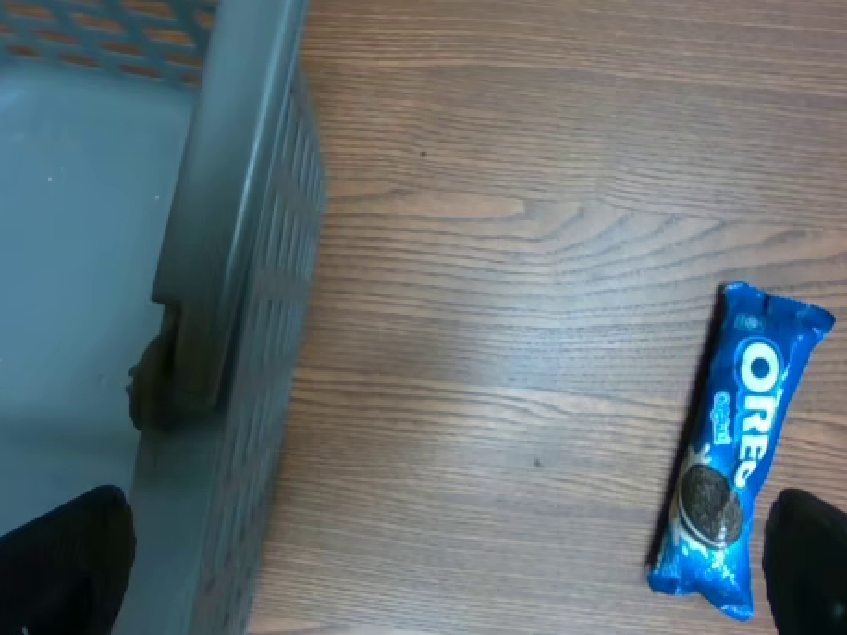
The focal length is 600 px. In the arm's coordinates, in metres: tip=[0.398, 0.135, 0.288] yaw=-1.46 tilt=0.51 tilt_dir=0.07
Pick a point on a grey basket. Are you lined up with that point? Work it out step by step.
Grey basket: pixel (82, 143)
Going straight down, the gripper lands at: (431, 384)
Error right in the image ≈ -0.228 m
Error up in the image ≈ 0.154 m
Image right, in the arm's axes = (cos(yaw), sin(yaw)) = (cos(-1.46), sin(-1.46)) = (0.111, -0.994)
Image up, in the arm's axes = (-sin(yaw), cos(yaw)) = (0.994, 0.111)
Move = error right * image right + error up * image up = -0.228 * (0.111, -0.994) + 0.154 * (0.994, 0.111) = (0.128, 0.244) m
Target = tip + move = (0.398, 0.135) + (0.128, 0.244) = (0.526, 0.379) m
Length of the move = sqrt(0.128^2 + 0.244^2) = 0.276 m
Lined up (within 0.02 m)? 0.276 >= 0.02, so no
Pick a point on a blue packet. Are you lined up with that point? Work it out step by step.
Blue packet: pixel (773, 328)
Going straight down, the gripper lands at: (431, 384)
Error right in the image ≈ 0.208 m
Error up in the image ≈ 0.037 m
Image right, in the arm's axes = (cos(yaw), sin(yaw)) = (cos(-1.46), sin(-1.46)) = (0.111, -0.994)
Image up, in the arm's axes = (-sin(yaw), cos(yaw)) = (0.994, 0.111)
Move = error right * image right + error up * image up = 0.208 * (0.111, -0.994) + 0.037 * (0.994, 0.111) = (0.060, -0.203) m
Target = tip + move = (0.398, 0.135) + (0.060, -0.203) = (0.458, -0.068) m
Length of the move = sqrt(0.060^2 + (-0.203)^2) = 0.212 m
Lined up (within 0.02 m)? 0.212 >= 0.02, so no
